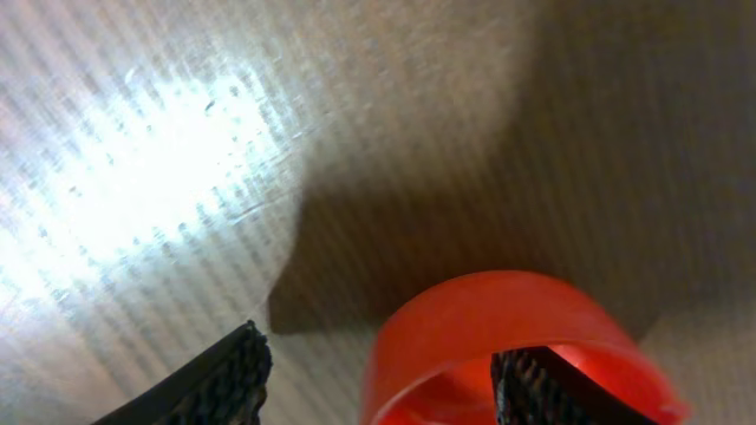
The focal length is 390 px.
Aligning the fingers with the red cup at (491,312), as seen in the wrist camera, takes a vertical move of 18 mm up.
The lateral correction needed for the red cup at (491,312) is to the right.
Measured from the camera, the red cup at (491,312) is 80 mm away.
